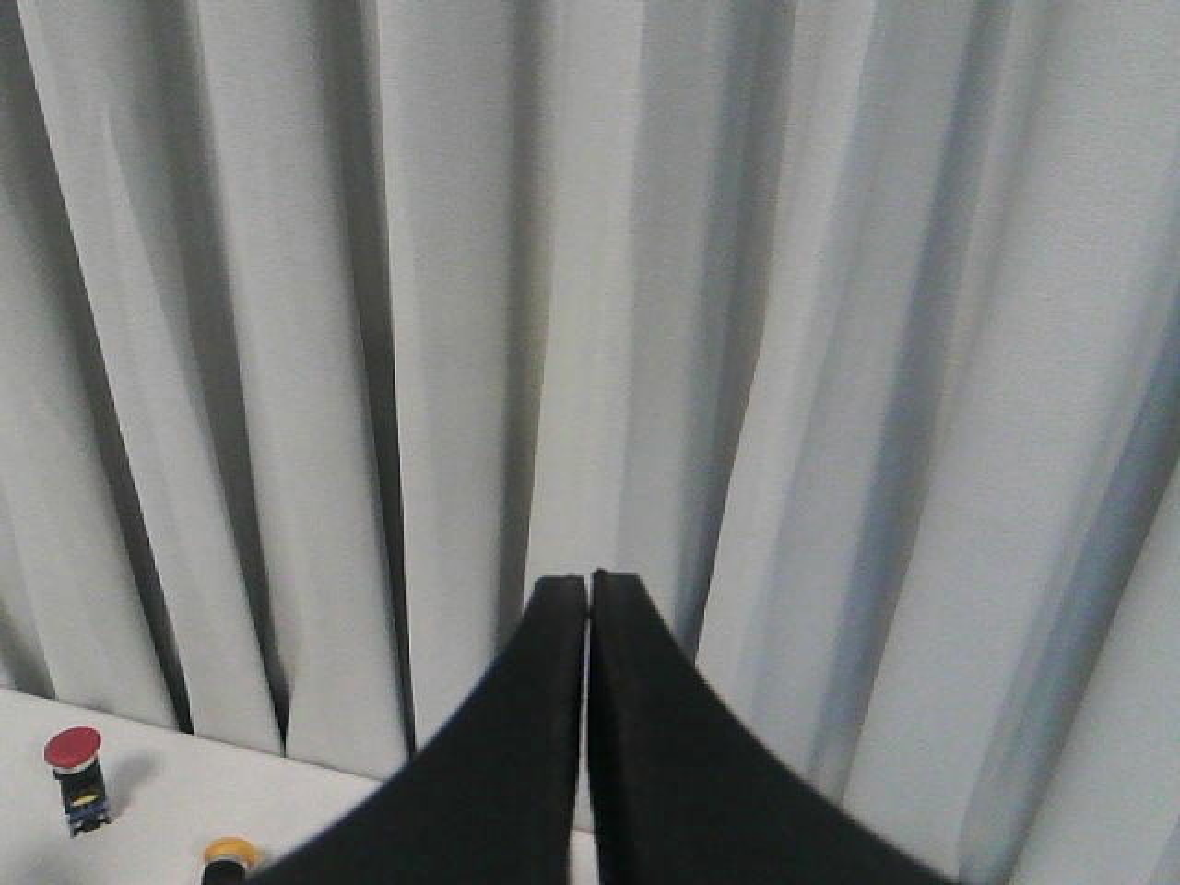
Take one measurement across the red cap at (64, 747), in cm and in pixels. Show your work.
Real size: about 3.9 cm
Edge pixels: (45, 747), (98, 747)
Size in pixels = 98 - 45 = 53 px
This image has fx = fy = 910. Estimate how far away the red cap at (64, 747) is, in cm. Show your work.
Depth = focal length * real size / size in pixels = 910 * 3.9 / 53 = 67.0 cm
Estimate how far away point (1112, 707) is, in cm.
55.1
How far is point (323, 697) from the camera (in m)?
0.733
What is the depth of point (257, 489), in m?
0.679
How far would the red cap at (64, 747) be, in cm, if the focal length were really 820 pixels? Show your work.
Depth = focal length * real size / size in pixels = 820 * 3.9 / 53 = 60.3 cm
